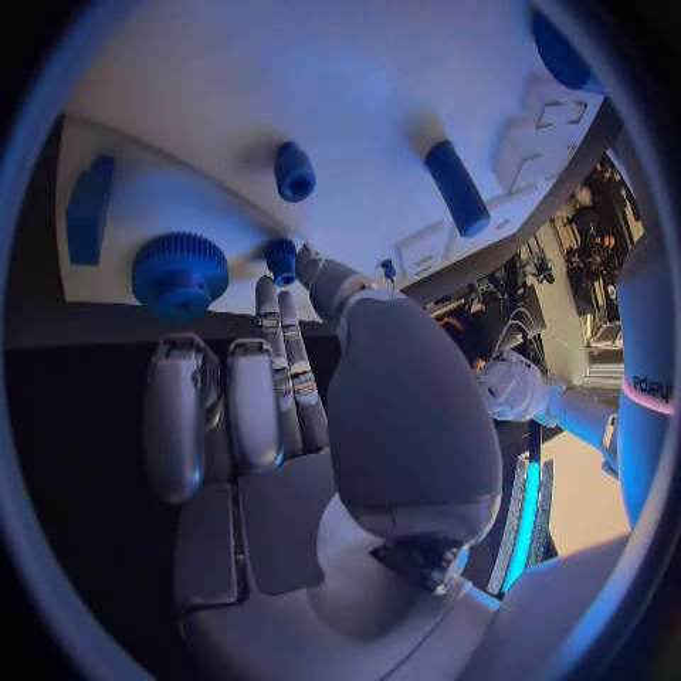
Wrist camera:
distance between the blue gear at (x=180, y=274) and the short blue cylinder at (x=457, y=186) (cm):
14.8
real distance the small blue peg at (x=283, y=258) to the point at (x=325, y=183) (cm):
4.8
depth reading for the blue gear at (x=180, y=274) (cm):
8.3
